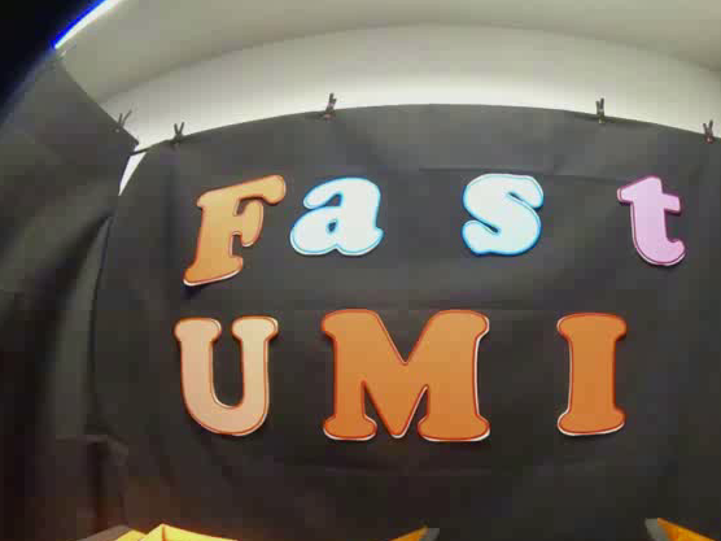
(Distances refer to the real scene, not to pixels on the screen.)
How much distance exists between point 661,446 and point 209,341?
1.187 meters

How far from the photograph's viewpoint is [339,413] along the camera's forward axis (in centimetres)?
90.8

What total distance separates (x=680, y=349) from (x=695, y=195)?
0.556 metres

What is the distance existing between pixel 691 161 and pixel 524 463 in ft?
3.760

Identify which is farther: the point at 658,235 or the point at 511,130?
the point at 511,130

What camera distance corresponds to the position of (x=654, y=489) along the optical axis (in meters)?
0.677

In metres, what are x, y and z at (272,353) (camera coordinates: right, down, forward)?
(-0.222, 0.211, 0.987)

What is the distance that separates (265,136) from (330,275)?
0.618 metres

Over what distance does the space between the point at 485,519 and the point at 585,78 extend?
72.75 inches

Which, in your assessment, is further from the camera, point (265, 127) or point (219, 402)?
point (265, 127)

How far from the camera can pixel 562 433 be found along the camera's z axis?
78.2 centimetres

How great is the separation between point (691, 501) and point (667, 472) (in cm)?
13.2

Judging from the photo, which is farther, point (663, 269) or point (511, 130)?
point (511, 130)

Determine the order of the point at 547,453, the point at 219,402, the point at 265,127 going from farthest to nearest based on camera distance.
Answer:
1. the point at 265,127
2. the point at 219,402
3. the point at 547,453

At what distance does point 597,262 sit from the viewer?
35.64 inches

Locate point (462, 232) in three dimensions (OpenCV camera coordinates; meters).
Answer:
(0.243, -0.106, 1.003)

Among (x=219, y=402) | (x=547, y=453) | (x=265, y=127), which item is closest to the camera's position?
(x=547, y=453)

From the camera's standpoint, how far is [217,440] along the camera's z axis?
961 mm

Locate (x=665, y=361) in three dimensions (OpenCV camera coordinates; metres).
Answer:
(0.722, 0.237, 0.782)

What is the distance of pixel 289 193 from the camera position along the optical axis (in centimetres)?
114.2

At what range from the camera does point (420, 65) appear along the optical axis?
152.3cm

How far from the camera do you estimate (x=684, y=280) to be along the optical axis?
0.840 m

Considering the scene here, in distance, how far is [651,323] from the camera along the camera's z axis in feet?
2.699
